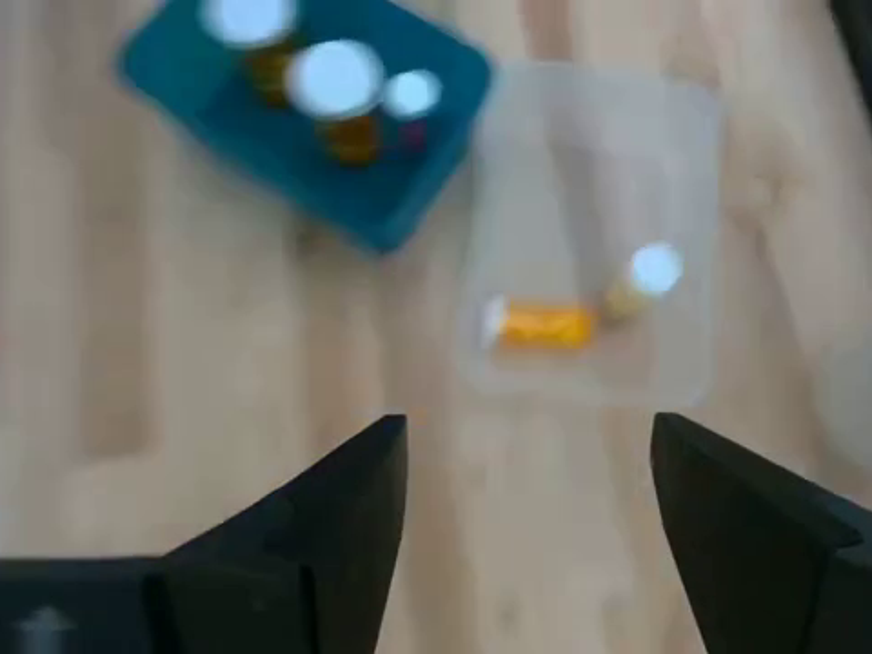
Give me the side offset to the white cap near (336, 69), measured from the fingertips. 8.2 centimeters left
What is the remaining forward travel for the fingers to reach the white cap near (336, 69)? 25.1 centimeters
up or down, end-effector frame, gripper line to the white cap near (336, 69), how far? 7.7 centimeters up
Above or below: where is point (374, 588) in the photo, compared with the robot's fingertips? below
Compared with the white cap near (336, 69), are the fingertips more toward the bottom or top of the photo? bottom
